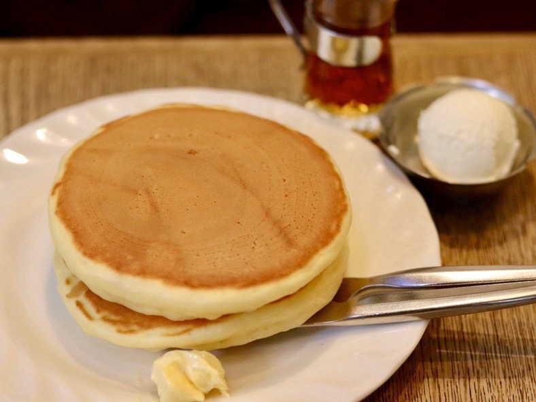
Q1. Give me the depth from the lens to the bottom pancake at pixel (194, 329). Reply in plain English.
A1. The camera is 14.4 in from the bottom pancake at pixel (194, 329).

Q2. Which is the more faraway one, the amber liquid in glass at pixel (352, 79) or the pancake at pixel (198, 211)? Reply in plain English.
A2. I think the amber liquid in glass.

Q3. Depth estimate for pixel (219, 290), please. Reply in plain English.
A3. Its depth is about 14.1 in.

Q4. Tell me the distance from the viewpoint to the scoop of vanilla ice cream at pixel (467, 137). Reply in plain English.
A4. Maybe 18.0 in.

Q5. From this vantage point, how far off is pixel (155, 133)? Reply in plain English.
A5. It's roughly 16.8 in from the lens.

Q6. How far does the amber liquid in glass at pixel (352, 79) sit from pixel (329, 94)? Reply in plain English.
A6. Roughly 0.7 in in a straight line.

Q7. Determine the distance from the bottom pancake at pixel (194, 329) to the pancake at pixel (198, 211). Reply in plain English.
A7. It's about 2.1 in.

